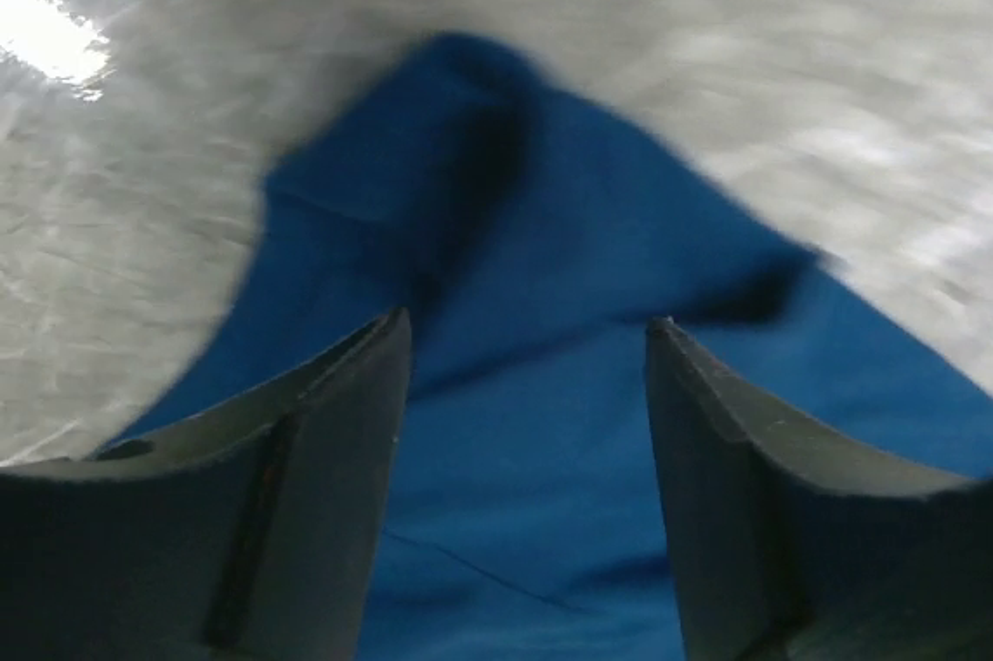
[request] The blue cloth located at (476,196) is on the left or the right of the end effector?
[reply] Going by the photo, left.
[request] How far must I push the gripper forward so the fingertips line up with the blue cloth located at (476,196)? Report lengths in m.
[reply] Roughly 0.052 metres ahead of the tips.
